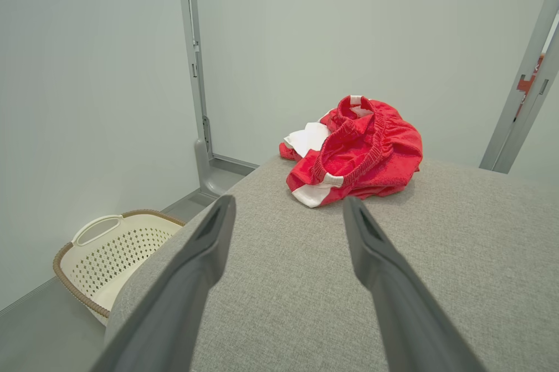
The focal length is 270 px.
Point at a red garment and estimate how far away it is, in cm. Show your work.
Location: (363, 165)
Opposite edges: (324, 141), (403, 187)
Apparent size = sqrt((403 - 324)^2 + (187 - 141)^2) = 91 px
Physical size ≈ 11.4 cm
Depth = focal length * physical size / apparent size = 270 * 11.4 / 91 = 33.8 cm
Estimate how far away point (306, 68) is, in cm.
84.0
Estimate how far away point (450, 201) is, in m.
0.356
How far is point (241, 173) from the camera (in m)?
1.164
